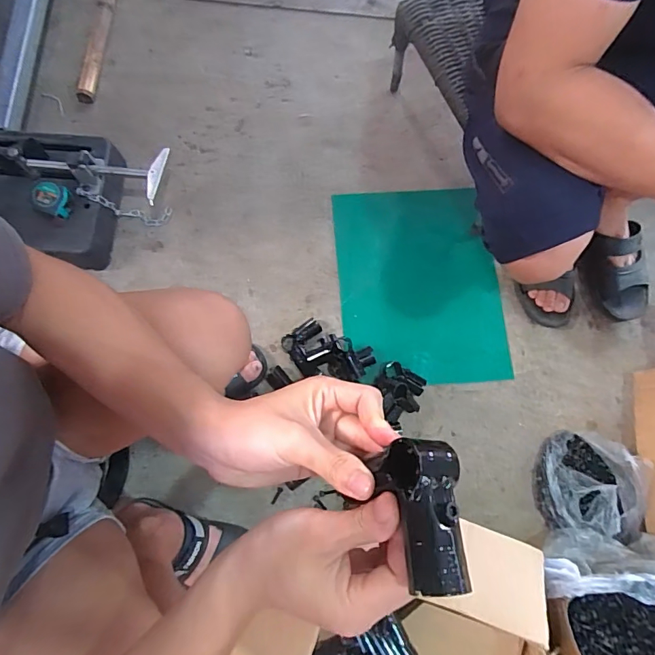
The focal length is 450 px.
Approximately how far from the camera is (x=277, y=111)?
96.6 cm

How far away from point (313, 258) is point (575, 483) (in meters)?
0.621

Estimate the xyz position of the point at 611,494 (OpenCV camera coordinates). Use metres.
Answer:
(0.469, 0.276, 0.743)

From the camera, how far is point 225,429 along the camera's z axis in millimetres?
301

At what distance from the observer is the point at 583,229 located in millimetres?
489

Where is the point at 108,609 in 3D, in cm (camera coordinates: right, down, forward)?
(-21.1, 27.1, 43.3)

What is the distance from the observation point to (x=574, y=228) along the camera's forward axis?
19.28 inches

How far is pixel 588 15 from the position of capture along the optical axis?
1.346 feet

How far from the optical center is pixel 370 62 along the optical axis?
1.011 m

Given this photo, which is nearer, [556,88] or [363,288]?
[556,88]

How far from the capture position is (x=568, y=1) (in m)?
0.421

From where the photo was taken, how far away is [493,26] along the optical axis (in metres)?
0.652

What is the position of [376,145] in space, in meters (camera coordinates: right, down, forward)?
(0.105, -0.387, 0.953)

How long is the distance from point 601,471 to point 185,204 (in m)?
0.933

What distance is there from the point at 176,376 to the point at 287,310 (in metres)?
0.536

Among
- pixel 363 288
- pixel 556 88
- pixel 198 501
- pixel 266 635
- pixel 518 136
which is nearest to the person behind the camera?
pixel 556 88

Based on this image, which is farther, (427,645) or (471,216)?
(471,216)

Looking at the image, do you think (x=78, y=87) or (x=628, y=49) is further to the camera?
(x=78, y=87)

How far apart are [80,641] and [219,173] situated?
80.1cm

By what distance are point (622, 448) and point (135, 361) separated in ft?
2.585

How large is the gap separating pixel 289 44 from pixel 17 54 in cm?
56.4

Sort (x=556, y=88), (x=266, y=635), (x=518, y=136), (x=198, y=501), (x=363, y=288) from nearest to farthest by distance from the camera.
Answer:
(x=556, y=88)
(x=518, y=136)
(x=266, y=635)
(x=198, y=501)
(x=363, y=288)

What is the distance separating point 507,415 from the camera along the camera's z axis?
0.836 m
